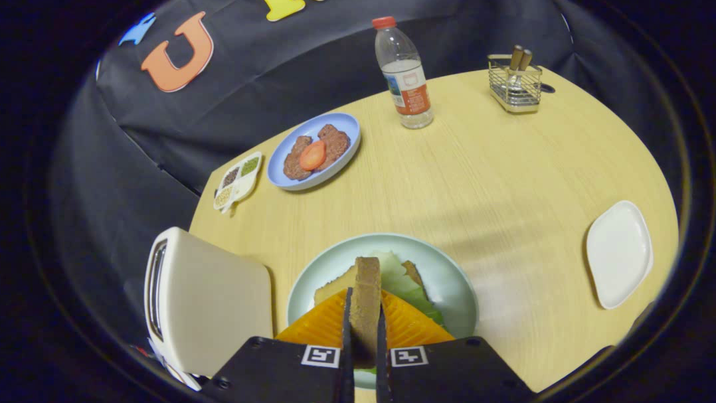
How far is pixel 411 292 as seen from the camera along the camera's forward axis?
0.176 meters

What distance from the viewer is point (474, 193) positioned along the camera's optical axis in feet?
0.805

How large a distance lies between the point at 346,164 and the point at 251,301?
29.4 cm

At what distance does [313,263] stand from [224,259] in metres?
0.109

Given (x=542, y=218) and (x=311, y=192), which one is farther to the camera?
(x=311, y=192)

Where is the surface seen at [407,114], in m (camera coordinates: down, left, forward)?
(-0.170, -0.083, 0.329)

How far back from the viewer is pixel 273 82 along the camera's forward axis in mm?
509

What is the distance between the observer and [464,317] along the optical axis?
0.509 ft

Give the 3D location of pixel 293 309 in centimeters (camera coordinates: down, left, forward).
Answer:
(14.3, 7.6, 21.0)

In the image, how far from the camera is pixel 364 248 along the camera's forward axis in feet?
0.801

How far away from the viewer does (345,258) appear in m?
0.249

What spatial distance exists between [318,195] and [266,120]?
45.1cm

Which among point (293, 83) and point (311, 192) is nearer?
point (311, 192)

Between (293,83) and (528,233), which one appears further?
(293,83)

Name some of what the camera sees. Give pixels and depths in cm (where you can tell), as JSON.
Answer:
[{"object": "bottom bread", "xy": [333, 287]}, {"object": "toaster", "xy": [202, 300]}, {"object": "emptied white tray", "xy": [618, 253]}, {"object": "pale green plate", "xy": [451, 280], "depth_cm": 18.5}]

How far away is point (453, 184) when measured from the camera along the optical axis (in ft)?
0.874

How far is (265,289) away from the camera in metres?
0.243

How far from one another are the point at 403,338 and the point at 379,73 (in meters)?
0.682
